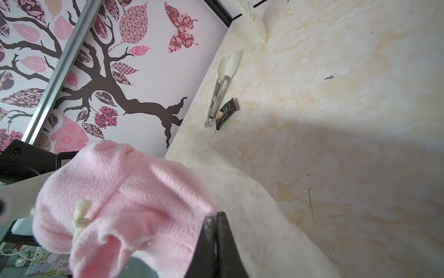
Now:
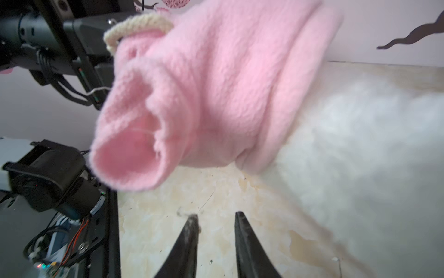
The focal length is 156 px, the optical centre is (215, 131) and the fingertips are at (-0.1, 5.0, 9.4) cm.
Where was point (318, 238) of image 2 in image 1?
[294, 179]
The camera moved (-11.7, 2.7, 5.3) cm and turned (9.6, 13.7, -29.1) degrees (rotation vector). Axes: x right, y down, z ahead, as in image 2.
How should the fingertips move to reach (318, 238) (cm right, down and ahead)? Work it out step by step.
Match in image 1: (294, 179)
Lens distortion: small
With the camera's turn undone = (294, 179) rotated by (-9.6, -13.7, 29.1) degrees = (218, 229)
Disparity in x = 218 - 318 = -100 px
Pixels from centre = 218 - 215 = 3 px
Depth = (focal length * move right - pixels from centre * move ahead) / disparity = (156 * (-11.7) - 3 * 5.3) / (-100) = (-1825.2 - 15.9) / (-100) = -1841.1 / (-100) = 18.4 cm
Right of the camera: about 12.2 cm
Down from the camera: about 11.7 cm
Offset = (right, down, depth) - fingertips = (12.2, 11.7, 18.4) - (-0.1, 5.0, 9.4) = (12.3, 6.7, 9.0) cm
Between the fingers? no
